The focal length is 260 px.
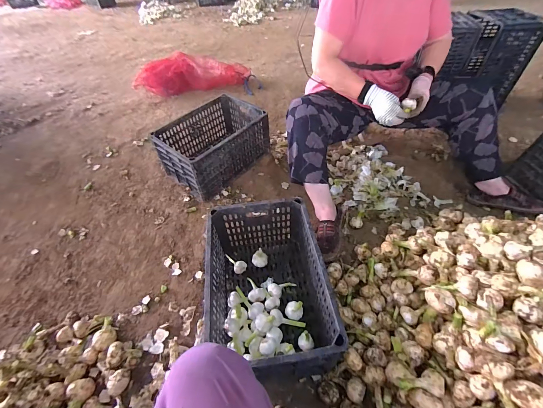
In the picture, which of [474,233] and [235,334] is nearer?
[235,334]

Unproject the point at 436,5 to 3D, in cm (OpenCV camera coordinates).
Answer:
(54.3, -65.2, 86.4)

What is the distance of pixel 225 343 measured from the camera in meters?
0.69

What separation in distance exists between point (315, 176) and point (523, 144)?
112.2cm

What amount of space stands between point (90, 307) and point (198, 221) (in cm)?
44.0

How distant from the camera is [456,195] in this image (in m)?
1.08

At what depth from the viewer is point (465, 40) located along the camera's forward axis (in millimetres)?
1183

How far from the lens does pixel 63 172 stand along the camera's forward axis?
1252mm

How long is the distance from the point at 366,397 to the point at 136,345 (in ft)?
2.07

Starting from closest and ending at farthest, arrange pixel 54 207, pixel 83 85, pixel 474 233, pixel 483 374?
pixel 483 374 → pixel 474 233 → pixel 54 207 → pixel 83 85

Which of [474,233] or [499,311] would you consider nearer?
[499,311]

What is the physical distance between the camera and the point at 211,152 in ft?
3.27

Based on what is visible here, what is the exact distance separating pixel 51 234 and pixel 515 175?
6.116ft

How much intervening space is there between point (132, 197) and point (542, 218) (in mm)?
1371

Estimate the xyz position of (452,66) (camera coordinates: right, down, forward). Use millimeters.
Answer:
(861, -652, 1246)

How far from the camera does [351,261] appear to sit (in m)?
0.91

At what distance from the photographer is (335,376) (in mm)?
657

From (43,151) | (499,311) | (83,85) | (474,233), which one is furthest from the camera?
(83,85)

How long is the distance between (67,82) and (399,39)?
2.22 m

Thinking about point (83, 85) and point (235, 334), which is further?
point (83, 85)

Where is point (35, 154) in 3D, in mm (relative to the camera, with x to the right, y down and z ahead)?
(-1191, -249, 1322)

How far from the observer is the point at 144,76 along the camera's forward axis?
164.5 centimetres

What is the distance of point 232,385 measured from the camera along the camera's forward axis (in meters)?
0.36
